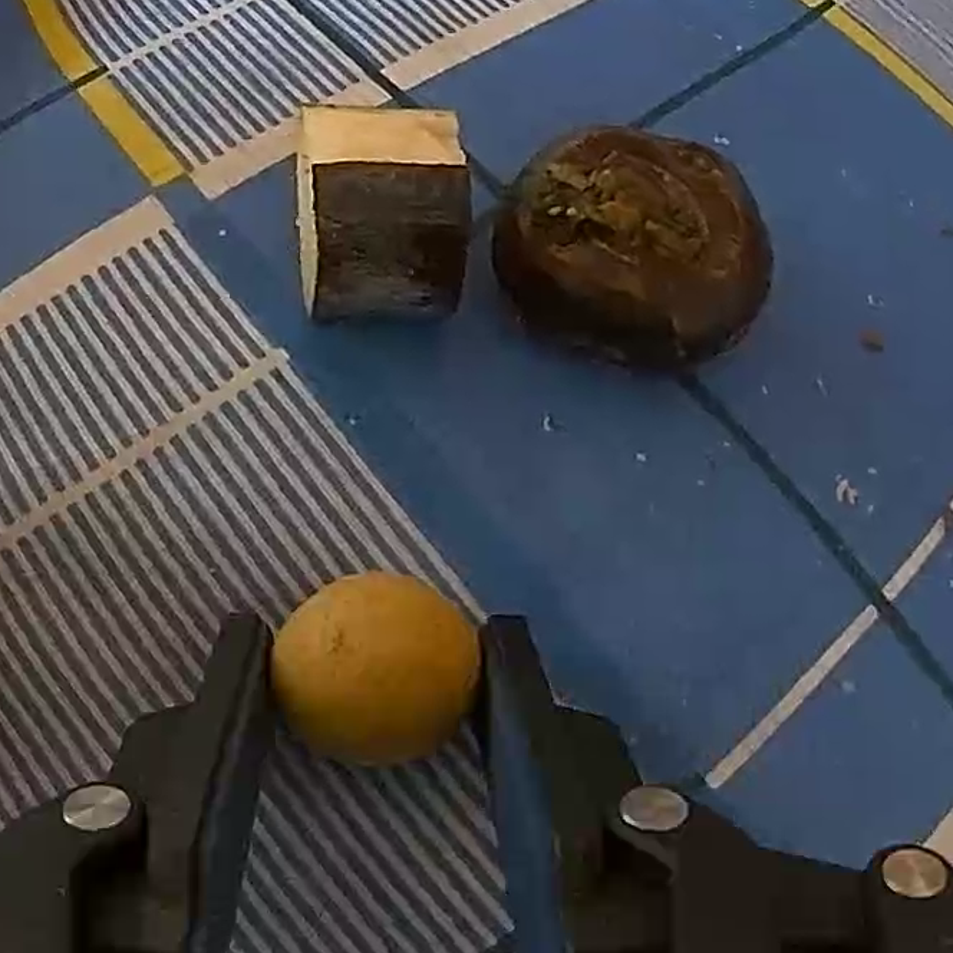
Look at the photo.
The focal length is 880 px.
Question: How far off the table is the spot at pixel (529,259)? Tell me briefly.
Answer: Its height is 15 mm.

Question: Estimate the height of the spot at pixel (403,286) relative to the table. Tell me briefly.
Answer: Its height is 18 mm.

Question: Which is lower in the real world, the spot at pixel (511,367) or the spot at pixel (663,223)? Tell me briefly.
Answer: The spot at pixel (511,367) is lower.

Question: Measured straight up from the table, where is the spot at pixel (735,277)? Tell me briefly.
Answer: Its height is 20 mm.

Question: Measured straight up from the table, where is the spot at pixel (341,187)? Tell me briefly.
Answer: Its height is 29 mm.

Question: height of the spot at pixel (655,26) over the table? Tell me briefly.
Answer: Its height is 0 mm.

